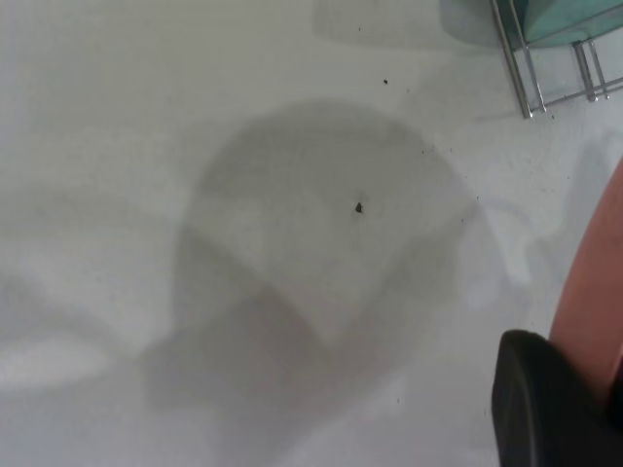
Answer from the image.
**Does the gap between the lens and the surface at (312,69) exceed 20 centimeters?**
yes

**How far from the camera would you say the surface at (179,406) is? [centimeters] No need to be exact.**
20 centimeters

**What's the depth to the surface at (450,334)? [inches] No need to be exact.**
12 inches

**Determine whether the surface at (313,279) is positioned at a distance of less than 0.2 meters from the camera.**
no

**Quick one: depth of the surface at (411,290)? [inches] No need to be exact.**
11 inches

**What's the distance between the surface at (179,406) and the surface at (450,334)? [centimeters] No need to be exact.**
14 centimeters

